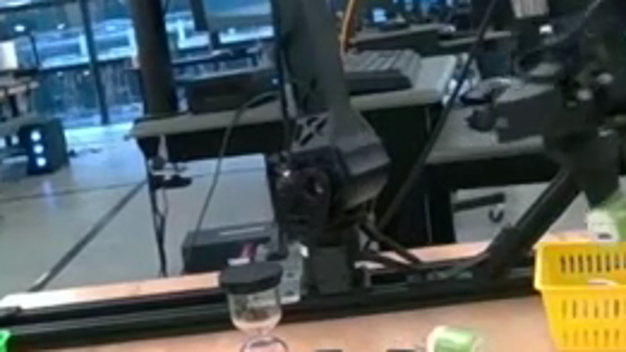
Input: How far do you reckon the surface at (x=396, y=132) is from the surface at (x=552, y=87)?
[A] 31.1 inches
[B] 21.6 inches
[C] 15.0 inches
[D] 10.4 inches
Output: [B] 21.6 inches
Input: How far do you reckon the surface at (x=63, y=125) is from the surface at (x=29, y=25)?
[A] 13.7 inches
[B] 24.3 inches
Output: [B] 24.3 inches
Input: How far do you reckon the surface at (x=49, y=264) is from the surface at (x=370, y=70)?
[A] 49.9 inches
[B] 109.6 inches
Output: [B] 109.6 inches
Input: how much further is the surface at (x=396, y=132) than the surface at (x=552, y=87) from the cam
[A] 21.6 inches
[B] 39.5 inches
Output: [A] 21.6 inches
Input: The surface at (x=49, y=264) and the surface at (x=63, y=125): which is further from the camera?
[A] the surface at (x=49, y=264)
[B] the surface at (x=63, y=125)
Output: [B] the surface at (x=63, y=125)
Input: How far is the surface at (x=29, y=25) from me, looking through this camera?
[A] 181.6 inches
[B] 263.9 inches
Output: [A] 181.6 inches
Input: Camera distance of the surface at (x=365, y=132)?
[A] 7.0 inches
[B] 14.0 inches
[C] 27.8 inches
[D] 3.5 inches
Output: [C] 27.8 inches
